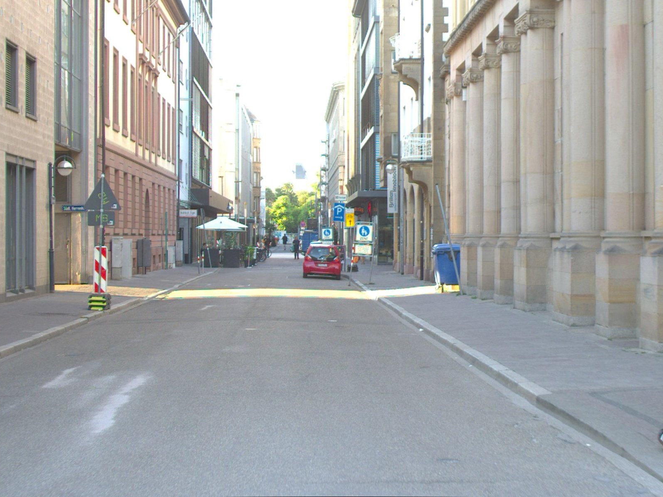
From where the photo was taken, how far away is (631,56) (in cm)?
2062

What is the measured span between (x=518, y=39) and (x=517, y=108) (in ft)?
4.96

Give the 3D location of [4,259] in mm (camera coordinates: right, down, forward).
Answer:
(-7120, 242, 30954)

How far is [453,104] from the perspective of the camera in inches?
1914

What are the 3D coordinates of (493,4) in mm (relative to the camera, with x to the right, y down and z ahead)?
(3908, -5842, 34131)

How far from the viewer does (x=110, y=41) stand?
156 feet

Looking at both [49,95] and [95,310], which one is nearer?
[95,310]

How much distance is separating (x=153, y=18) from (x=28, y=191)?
27.4m

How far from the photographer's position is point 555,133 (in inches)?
1101

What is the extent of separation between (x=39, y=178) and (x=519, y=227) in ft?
39.2

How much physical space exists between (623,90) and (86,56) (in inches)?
1012

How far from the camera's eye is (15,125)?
32.2 m

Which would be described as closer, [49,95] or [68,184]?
[49,95]

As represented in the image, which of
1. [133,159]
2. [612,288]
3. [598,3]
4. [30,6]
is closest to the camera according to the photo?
[612,288]

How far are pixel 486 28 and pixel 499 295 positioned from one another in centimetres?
808

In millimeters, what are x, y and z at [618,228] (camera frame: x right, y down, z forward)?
(4661, -317, 23003)

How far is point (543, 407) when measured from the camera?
41.5 ft

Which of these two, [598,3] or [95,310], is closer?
[598,3]

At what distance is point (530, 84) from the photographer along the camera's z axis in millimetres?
31616

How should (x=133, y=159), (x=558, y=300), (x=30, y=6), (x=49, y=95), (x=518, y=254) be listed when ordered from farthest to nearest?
(x=133, y=159) > (x=49, y=95) > (x=30, y=6) > (x=518, y=254) > (x=558, y=300)

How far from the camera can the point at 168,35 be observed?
66.6m

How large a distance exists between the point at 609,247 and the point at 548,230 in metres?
4.65

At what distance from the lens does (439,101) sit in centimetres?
5184
